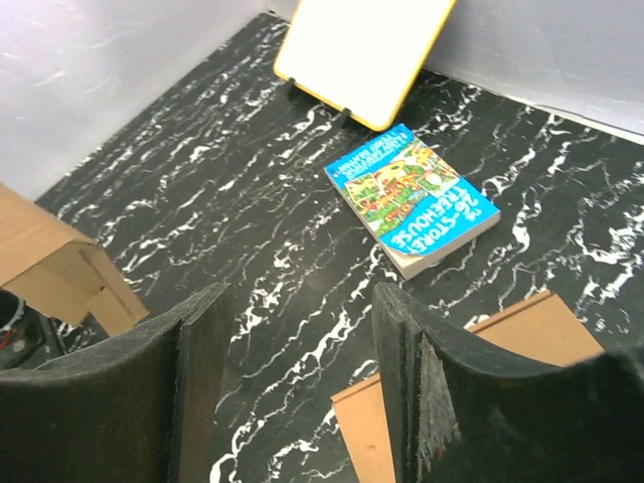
Seen from the camera, which is farther off, the surface at (196, 38) or the surface at (399, 229)?
Options: the surface at (196, 38) | the surface at (399, 229)
the surface at (196, 38)
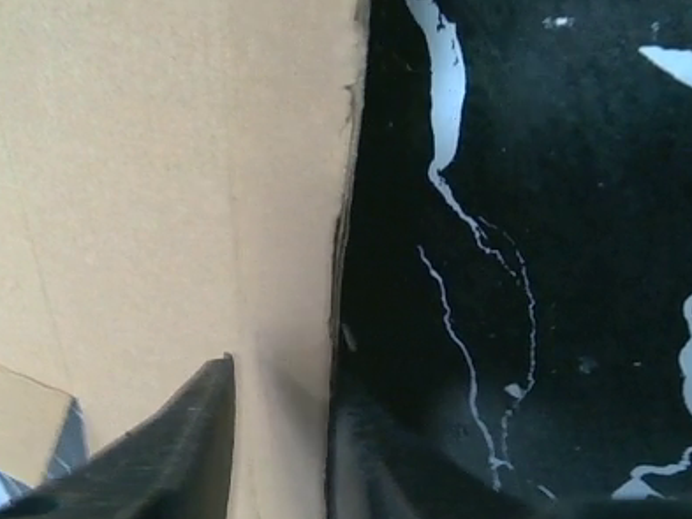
Seen from the camera, which is farther off, the surface at (502, 83) or the surface at (483, 447)?
Options: the surface at (483, 447) | the surface at (502, 83)
the surface at (483, 447)
